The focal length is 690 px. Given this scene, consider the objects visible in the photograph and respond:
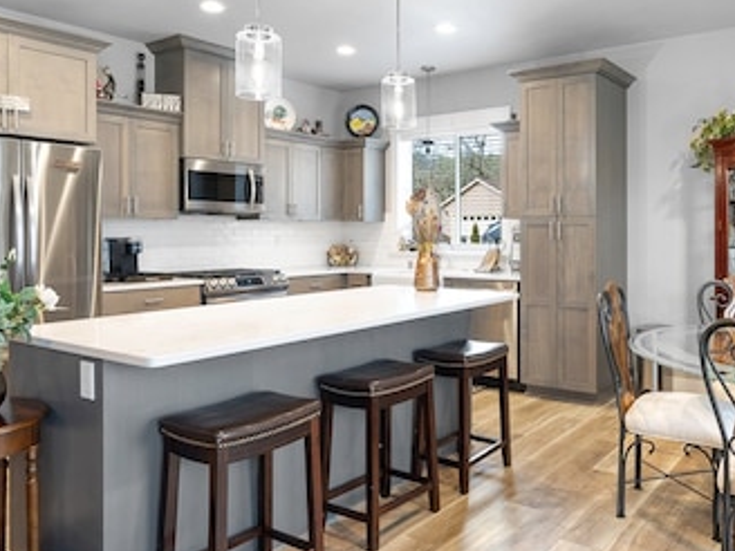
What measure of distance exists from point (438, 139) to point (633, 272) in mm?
2314

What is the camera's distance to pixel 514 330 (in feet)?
17.5

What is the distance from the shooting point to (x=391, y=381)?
9.17 ft

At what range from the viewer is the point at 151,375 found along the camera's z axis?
2.35m

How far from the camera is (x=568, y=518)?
2.97 m

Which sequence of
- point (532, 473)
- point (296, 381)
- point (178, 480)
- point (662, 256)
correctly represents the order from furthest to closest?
point (662, 256) > point (532, 473) > point (296, 381) > point (178, 480)

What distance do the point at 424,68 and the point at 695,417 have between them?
4.22 m

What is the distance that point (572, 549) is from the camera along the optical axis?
2692mm

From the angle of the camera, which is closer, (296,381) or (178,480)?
(178,480)

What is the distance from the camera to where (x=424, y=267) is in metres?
3.65

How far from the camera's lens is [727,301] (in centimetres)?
430

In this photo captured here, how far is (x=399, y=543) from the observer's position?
2.83 m

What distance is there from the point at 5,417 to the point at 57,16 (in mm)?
3609

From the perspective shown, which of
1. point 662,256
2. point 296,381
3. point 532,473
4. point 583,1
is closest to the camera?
point 296,381

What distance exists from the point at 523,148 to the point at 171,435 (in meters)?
3.70

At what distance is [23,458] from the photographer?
2.54m

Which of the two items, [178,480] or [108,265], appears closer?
[178,480]

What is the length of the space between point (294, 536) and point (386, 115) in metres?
1.97

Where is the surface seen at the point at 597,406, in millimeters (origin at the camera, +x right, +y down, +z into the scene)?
(1631, 919, 4780)

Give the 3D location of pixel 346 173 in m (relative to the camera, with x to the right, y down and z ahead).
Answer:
(-0.18, -1.01, 6.77)

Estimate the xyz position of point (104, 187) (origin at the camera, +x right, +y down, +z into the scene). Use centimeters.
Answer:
(-178, -62, 499)

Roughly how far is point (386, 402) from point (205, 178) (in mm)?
3275

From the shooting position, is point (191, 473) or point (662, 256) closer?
point (191, 473)
